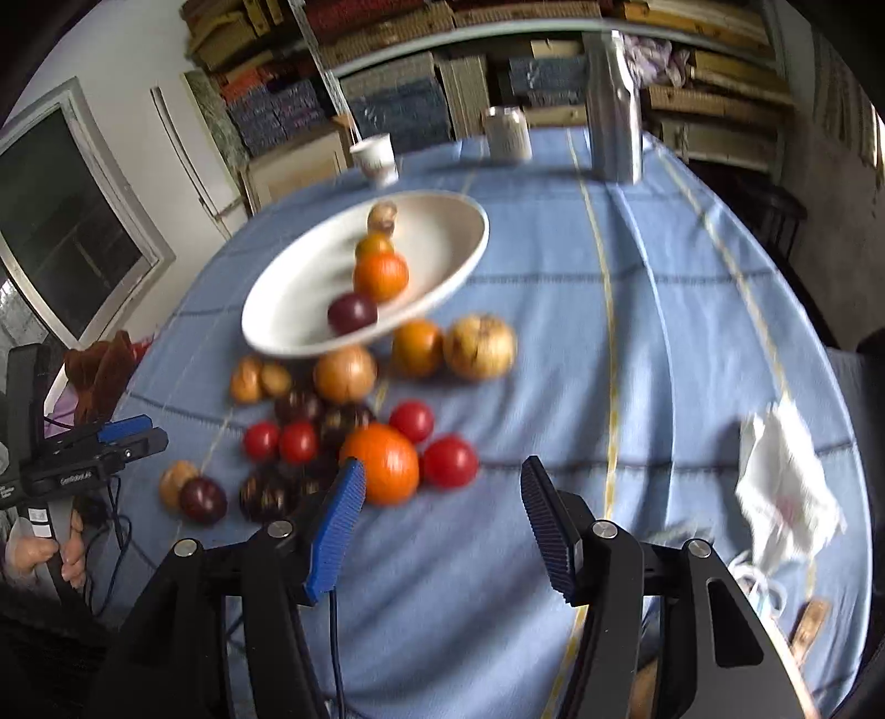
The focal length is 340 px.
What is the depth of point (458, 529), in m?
0.17
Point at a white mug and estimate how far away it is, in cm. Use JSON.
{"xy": [376, 161], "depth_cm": 47.8}
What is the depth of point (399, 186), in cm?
49.1
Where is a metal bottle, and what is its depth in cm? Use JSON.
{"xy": [614, 111], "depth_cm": 27.1}
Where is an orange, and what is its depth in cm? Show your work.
Pixel: (384, 462)
Edges: (363, 427), (407, 499)
Apparent size = sqrt((407 - 363)**2 + (499 - 427)**2) = 84 px
Real size ~ 4.3 cm
Depth = focal length * real size / apparent size = 340 * 4.3 / 84 = 17.4 cm
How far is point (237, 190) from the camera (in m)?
1.29
